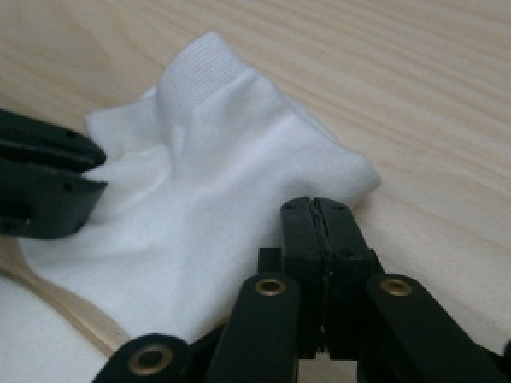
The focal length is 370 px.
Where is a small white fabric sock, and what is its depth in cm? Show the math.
Position in the image: (217, 149)
Opposite edges: (70, 290), (291, 101)
Apparent span = sqrt((291 - 70)^2 + (290 - 101)^2) = 291 px
Physical span: about 8.0 cm
Distance from the camera = focal length * physical span / apparent span = 370 * 8.0 / 291 = 10.2 cm
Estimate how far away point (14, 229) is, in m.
0.102
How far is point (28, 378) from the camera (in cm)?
10.4
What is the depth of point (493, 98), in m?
0.135
